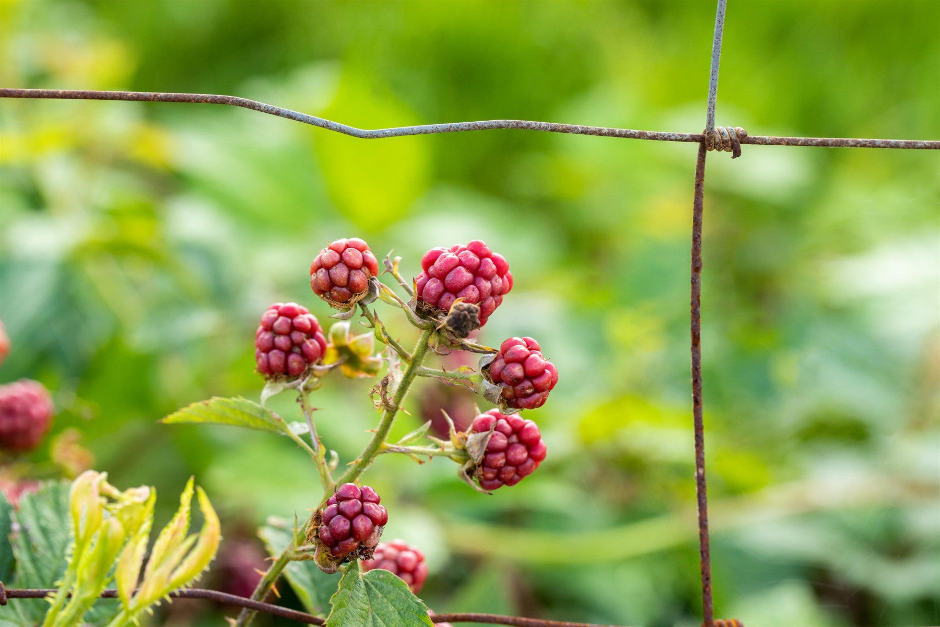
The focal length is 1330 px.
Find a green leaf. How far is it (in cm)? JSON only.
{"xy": [230, 415], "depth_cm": 25.4}
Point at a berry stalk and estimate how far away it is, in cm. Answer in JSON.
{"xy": [389, 410], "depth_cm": 24.0}
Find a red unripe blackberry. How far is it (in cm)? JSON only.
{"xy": [463, 277], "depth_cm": 23.4}
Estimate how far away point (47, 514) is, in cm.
28.1
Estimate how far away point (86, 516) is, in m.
0.227
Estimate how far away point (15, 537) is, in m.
0.274
